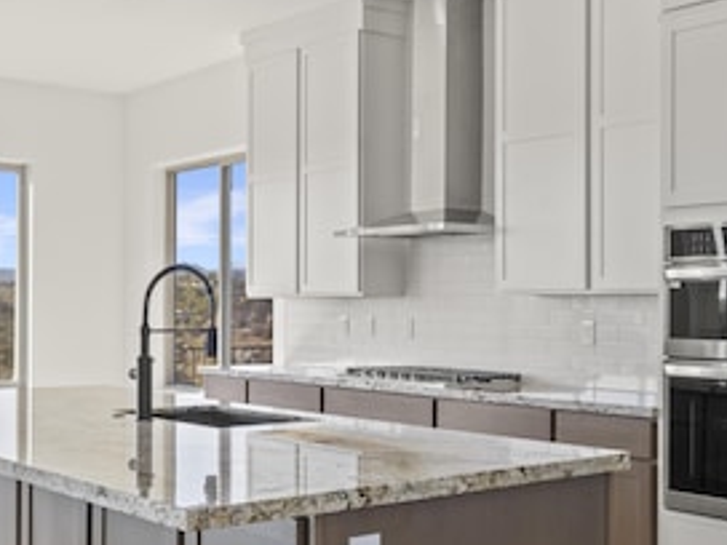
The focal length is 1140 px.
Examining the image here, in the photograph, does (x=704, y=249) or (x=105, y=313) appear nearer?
(x=704, y=249)

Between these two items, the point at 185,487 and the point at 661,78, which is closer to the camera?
the point at 185,487

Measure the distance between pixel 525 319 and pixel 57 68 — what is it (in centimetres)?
406

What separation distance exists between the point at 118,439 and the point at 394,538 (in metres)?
1.00

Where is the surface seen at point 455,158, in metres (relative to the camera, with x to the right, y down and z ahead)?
(0.45, -0.54, 5.45)

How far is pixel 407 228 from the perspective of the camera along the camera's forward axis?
18.2 ft

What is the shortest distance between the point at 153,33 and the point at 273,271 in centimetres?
159

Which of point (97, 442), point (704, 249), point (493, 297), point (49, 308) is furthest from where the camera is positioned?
point (49, 308)

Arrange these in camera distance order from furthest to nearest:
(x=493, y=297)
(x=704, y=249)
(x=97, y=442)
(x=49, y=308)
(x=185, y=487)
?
(x=49, y=308) → (x=493, y=297) → (x=704, y=249) → (x=97, y=442) → (x=185, y=487)

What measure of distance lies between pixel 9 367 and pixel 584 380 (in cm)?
487

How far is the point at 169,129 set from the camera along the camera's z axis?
27.0 feet

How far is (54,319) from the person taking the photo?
8427 mm

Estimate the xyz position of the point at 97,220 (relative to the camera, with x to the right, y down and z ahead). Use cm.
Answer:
(-198, -38, 864)

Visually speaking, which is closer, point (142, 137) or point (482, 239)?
point (482, 239)

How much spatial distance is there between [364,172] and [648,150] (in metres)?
1.89

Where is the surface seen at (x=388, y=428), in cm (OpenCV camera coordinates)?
(7, 43, 312)

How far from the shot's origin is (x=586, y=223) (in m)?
4.65

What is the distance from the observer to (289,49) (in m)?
6.44

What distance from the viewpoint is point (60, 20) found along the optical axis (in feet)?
21.5

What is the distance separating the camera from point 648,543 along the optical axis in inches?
158

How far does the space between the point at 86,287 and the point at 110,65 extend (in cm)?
176

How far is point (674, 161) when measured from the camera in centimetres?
393

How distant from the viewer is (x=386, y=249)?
20.0 feet
